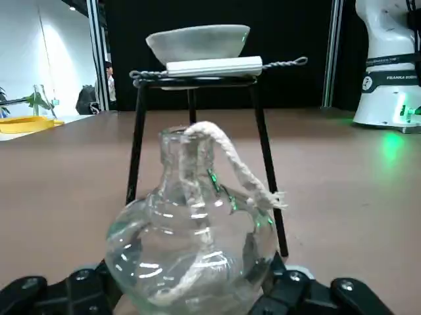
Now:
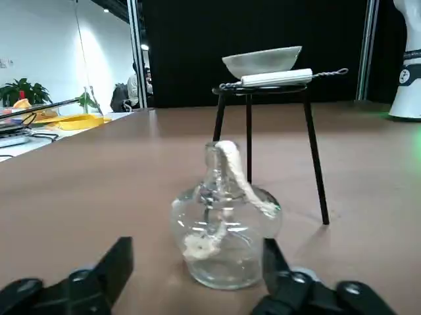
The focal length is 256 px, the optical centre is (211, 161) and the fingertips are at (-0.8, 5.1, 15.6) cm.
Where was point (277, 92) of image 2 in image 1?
[217, 86]
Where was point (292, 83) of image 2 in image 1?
[237, 75]
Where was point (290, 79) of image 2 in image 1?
[234, 69]
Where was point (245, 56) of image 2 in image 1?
[173, 33]
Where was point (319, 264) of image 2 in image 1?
out of view
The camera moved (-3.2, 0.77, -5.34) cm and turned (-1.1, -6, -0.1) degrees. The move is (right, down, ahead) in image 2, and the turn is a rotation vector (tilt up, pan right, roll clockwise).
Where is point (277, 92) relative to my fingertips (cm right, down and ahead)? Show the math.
In image 1: (217, 86)
Lens distortion: small
Without the rotation = (217, 86) rotated by (1.1, 6, 0.1) degrees = (244, 80)
Shift in x = 244 − 277 = -33 px
Pixels from centre = 244 − 211 = 33 px
Depth = (focal length × move right − pixels from centre × move ahead) / shift = (256 × (-3.2) − 33 × (-5.34)) / (-33) = (-819.2 − (-176.22)) / (-33) = -642.98 / (-33) = 19.5 cm
Right of the camera = (x − centre x) × depth / focal length = (277 − 211) × 19.5 / 256 = 5.0 cm
Down from the camera = (y − centre y) × depth / focal length = (92 − 161) × 19.5 / 256 = -5.3 cm
Offset = (right, down, depth) − fingertips = (5.0, -5.3, 19.5) − (-0.8, 5.1, 15.6) = (5.8, -10.4, 3.9) cm
Is that point where the fingertips would close? no
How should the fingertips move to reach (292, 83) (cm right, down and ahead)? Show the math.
In image 1: (237, 75)
Lens distortion: small
Without the rotation = (237, 75) rotated by (1.1, 6, 0.1) degrees = (265, 68)
Shift in x = 265 − 292 = -27 px
Pixels from centre = 265 − 211 = 54 px
Depth = (focal length × move right − pixels from centre × move ahead) / shift = (256 × (-3.2) − 54 × (-5.34)) / (-27) = (-819.2 − (-288.36)) / (-27) = -530.84 / (-27) = 19.7 cm
Right of the camera = (x − centre x) × depth / focal length = (292 − 211) × 19.7 / 256 = 6.2 cm
Down from the camera = (y − centre y) × depth / focal length = (83 − 161) × 19.7 / 256 = -6.0 cm
Offset = (right, down, depth) − fingertips = (6.2, -6.0, 19.7) − (-0.8, 5.1, 15.6) = (7.0, -11.1, 4.1) cm
Is that point where the fingertips would close? no
